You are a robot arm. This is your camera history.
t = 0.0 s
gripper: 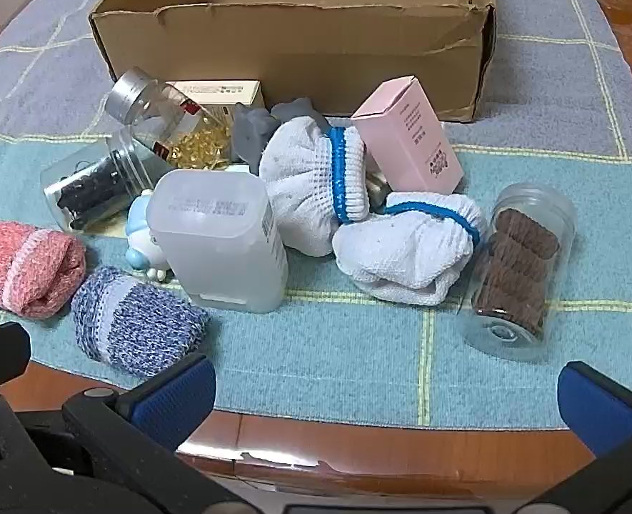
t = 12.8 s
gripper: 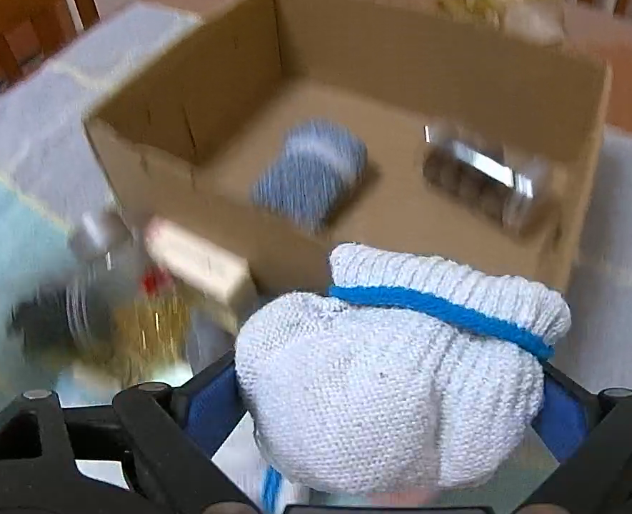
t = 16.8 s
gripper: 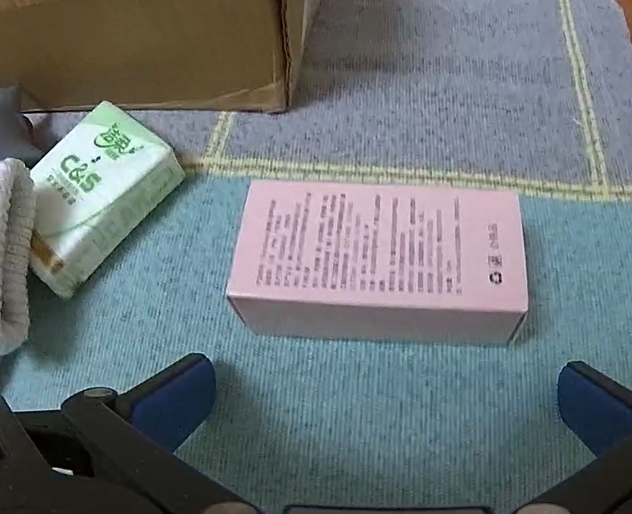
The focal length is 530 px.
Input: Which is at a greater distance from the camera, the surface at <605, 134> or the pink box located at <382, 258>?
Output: The surface at <605, 134>.
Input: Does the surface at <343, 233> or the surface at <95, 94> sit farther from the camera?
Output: The surface at <95, 94>.
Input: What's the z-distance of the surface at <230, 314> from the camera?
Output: 16.8cm.
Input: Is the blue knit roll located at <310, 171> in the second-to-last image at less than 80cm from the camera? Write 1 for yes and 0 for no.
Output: 1
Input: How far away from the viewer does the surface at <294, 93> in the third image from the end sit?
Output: 38.7cm.
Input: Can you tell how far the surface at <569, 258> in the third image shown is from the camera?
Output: 16.4cm.
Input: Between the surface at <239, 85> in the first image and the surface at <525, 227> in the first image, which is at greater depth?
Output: The surface at <239, 85> in the first image.
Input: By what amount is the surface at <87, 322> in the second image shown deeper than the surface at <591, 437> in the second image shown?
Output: 23.0cm.
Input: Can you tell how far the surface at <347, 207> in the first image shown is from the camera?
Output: 31.3cm.
